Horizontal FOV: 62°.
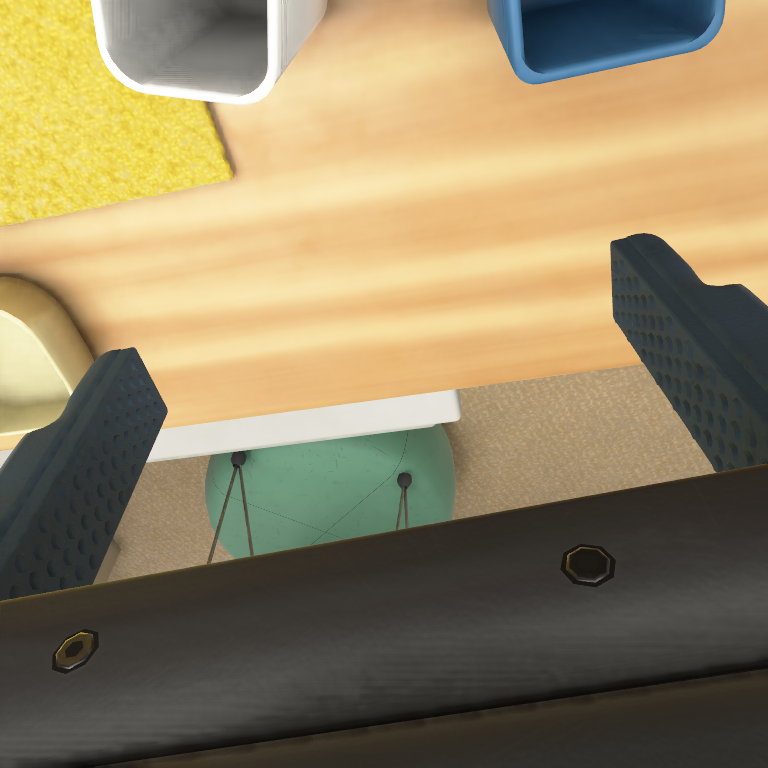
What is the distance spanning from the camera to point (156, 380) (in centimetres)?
40.6

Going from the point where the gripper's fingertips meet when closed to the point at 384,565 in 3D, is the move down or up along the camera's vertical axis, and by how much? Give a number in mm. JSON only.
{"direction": "down", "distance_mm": 30}

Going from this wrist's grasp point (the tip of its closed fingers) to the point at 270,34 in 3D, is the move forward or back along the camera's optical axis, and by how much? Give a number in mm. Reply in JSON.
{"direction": "forward", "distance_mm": 20}

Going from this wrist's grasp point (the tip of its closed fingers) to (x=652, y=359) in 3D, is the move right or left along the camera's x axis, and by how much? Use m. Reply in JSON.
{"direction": "right", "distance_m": 0.055}

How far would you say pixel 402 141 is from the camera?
12.06 inches

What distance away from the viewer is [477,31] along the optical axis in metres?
0.276

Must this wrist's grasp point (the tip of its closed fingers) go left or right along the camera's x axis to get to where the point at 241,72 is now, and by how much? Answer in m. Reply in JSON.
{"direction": "left", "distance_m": 0.042}

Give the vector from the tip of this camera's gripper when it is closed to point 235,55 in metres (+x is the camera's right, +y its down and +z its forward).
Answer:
(-0.047, -0.099, 0.065)

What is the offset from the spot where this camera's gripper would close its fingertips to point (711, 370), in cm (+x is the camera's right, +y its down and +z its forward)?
(5.3, 1.0, -5.4)

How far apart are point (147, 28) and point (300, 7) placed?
0.048 metres

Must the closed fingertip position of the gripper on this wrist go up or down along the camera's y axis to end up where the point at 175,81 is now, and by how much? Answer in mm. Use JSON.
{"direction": "up", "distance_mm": 75}

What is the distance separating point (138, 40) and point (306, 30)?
5.7cm

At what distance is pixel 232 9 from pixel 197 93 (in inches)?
4.50

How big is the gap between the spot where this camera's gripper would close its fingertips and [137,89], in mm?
103

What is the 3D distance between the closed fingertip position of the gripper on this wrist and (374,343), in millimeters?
228

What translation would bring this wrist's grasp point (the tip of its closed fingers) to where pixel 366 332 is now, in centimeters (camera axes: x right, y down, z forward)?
(-0.8, -1.8, 22.3)

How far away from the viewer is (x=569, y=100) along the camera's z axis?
0.291 metres

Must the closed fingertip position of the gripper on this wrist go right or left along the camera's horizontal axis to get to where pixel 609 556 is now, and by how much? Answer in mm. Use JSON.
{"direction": "right", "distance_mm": 23}

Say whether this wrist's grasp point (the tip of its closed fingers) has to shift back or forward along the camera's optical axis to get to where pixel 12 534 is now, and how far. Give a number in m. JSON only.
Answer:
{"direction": "back", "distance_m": 0.049}

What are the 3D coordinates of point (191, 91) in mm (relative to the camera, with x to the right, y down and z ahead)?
(-55, -83, 183)
